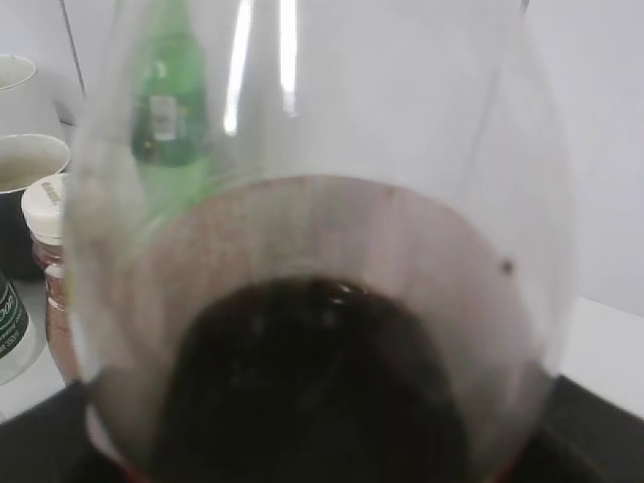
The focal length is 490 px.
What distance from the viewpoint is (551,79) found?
322 millimetres

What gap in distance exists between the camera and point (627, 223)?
339 mm

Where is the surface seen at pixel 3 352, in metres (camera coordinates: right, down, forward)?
(-0.184, 0.074, 0.285)

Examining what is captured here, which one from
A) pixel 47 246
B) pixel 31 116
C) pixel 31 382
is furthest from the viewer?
pixel 31 116

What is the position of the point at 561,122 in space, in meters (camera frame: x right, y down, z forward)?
(0.159, -0.067, 0.332)

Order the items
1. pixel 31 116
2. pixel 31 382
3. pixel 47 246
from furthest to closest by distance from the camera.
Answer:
pixel 31 116 > pixel 31 382 > pixel 47 246

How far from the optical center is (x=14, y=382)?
0.969 feet

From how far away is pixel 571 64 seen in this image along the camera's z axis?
1.021 feet

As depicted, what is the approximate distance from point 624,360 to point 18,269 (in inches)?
16.34

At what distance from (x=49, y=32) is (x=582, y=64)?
19.17 inches

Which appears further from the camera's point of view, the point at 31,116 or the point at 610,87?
the point at 31,116

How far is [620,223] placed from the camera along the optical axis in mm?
342

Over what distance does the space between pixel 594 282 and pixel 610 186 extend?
7.7cm

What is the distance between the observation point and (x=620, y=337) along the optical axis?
0.35 metres

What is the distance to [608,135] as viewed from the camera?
317 millimetres

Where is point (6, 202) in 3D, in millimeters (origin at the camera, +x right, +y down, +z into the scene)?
(-196, -13, 308)

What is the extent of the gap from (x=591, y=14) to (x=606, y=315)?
20.7cm

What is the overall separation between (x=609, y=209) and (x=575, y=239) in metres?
0.03

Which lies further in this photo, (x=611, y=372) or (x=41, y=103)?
(x=41, y=103)

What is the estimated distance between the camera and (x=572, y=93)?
31.8cm

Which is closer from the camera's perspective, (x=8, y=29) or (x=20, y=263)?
(x=20, y=263)

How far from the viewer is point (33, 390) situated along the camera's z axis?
292mm
